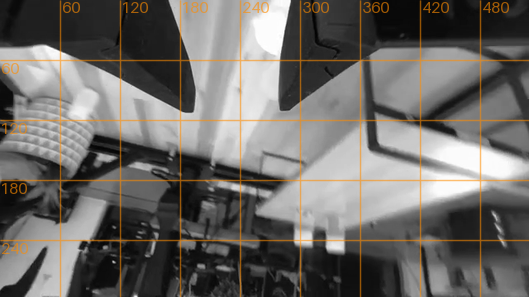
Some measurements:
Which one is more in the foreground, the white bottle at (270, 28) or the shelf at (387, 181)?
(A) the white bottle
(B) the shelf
(A) the white bottle
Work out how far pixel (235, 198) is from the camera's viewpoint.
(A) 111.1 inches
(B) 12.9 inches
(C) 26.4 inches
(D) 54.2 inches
(A) 111.1 inches
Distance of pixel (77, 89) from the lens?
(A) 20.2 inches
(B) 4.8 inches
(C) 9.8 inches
(A) 20.2 inches
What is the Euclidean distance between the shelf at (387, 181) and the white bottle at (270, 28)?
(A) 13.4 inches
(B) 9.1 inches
(B) 9.1 inches
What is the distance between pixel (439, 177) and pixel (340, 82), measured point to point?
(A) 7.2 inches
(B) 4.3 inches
(A) 7.2 inches
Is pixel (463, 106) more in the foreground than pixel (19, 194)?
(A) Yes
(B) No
(A) Yes
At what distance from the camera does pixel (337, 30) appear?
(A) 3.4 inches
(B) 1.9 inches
(B) 1.9 inches
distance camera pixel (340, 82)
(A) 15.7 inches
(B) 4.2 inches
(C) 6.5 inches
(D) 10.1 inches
(A) 15.7 inches
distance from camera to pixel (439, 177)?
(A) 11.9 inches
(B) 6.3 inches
(A) 11.9 inches
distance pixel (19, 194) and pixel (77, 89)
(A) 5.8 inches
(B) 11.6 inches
(B) 11.6 inches
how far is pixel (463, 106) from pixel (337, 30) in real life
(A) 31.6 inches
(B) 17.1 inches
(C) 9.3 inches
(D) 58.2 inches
(B) 17.1 inches
